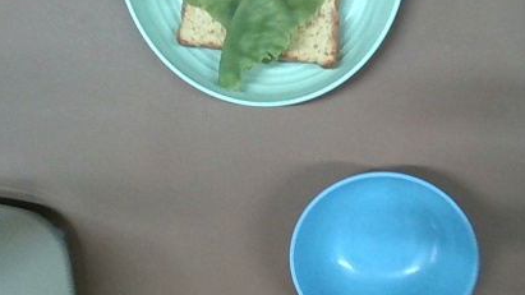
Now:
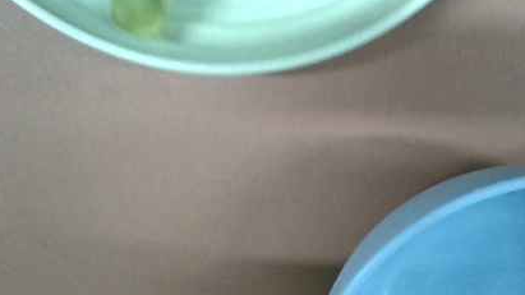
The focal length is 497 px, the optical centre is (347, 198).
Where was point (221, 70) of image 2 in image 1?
[263, 104]
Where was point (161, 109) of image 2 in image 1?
[233, 122]
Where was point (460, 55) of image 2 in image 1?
[373, 98]
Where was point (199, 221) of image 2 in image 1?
[248, 177]
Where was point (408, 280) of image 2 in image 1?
[348, 205]
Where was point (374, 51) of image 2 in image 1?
[333, 96]
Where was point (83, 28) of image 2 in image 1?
[206, 86]
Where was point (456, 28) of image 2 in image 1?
[371, 85]
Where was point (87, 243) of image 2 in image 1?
[192, 188]
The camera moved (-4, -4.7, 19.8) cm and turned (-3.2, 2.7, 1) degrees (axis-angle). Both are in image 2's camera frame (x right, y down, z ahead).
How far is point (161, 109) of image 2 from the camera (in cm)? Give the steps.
In image 1: (233, 122)
Lens distortion: small
Corrected for the turn = (233, 122) rotated by (3.2, -2.7, -1) degrees = (205, 94)
Shift in x = 205 - 161 = 44 px
Pixels from centre = 205 - 347 = -142 px
Depth = (focal length · move right - pixels from centre · move ahead) / shift = (497 · (-4) - (-142) · 19.8) / 44 = (-1988 - (-2811.6)) / 44 = 823.6 / 44 = 18.7 cm
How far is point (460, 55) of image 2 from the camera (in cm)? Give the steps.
In image 1: (373, 98)
Lens distortion: small
Corrected for the turn = (373, 98) rotated by (3.2, -2.7, -1) degrees = (348, 69)
Shift in x = 348 - 460 = -112 px
Pixels from centre = 348 - 347 = 1 px
Depth = (focal length · move right - pixels from centre · move ahead) / shift = (497 · (-4) - 1 · 19.8) / (-112) = (-1988 - 19.8) / (-112) = -2007.8 / (-112) = 17.9 cm
